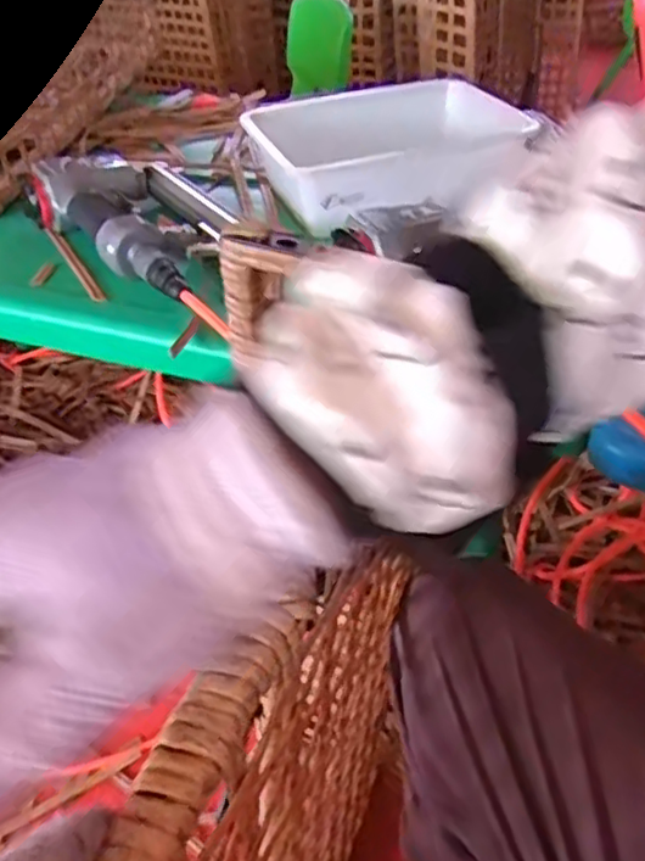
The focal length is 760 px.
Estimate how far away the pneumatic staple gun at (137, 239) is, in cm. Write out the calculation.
Edges: (36, 166), (184, 263)
Real span ≈ 17.1 cm
Span in the image = √((184 - 36)² + (263 - 166)²) = 177 px
Distance = focal length · real span / span in the image = 760 · 17.1 / 177 = 73.4 cm
